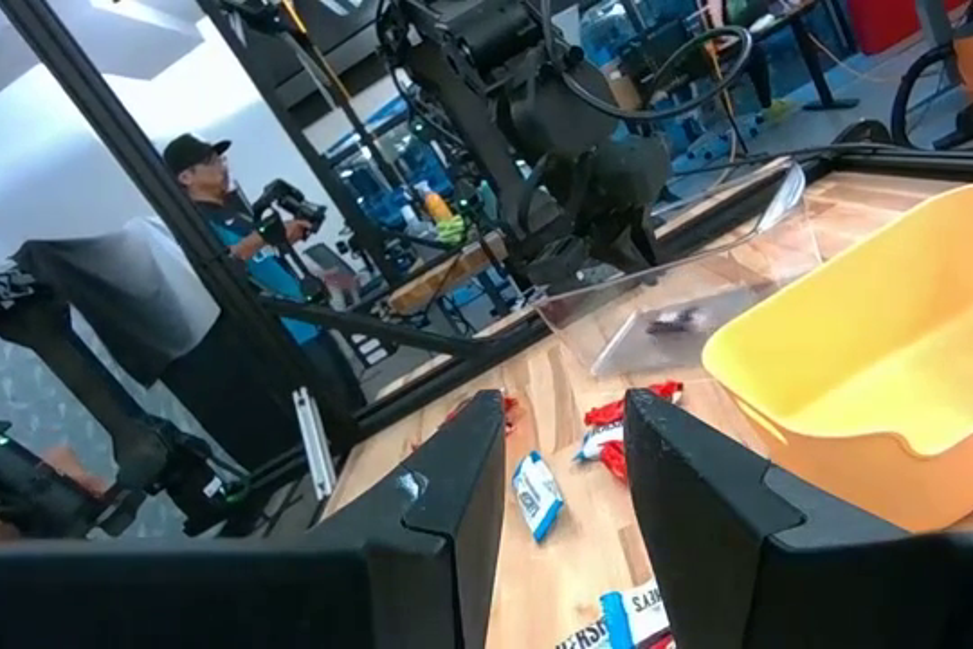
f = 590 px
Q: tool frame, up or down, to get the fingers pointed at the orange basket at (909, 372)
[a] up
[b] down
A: b
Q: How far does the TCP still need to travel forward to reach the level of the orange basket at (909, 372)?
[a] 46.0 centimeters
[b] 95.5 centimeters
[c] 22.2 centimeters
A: c
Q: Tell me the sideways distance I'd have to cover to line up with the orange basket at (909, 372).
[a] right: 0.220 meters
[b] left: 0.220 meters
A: a
